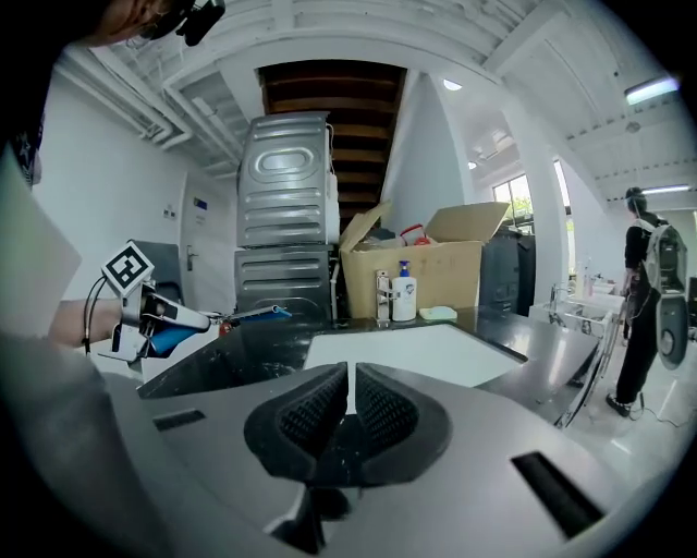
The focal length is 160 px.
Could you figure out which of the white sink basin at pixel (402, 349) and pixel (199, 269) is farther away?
Pixel (199, 269).
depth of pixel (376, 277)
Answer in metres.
0.589 m.
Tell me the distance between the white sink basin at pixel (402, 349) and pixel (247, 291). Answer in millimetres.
824 mm.
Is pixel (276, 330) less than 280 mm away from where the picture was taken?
No.
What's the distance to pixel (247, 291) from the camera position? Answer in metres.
0.818 m.
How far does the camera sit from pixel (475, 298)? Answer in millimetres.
637 mm.
